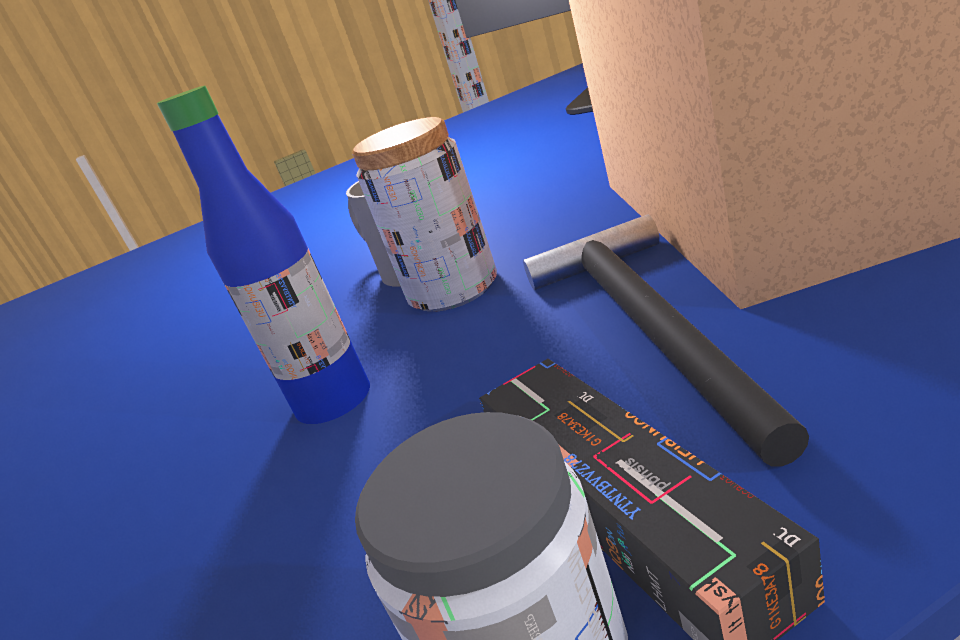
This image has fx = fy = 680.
Please identify which of the bottle at 267,269 and the spot at pixel 441,586 is nearest the camera. Answer in a sentence.
Between the bottle at 267,269 and the spot at pixel 441,586, the one closer to the camera is the spot at pixel 441,586.

Please identify which of the spot at pixel 375,183 and the box at 673,515 is nearest the camera. Answer in a sentence.
Between the spot at pixel 375,183 and the box at 673,515, the one closer to the camera is the box at 673,515.

Please identify which of the spot at pixel 635,372 and the spot at pixel 134,8 is nearest the camera. Answer in a sentence.
Between the spot at pixel 635,372 and the spot at pixel 134,8, the one closer to the camera is the spot at pixel 635,372.

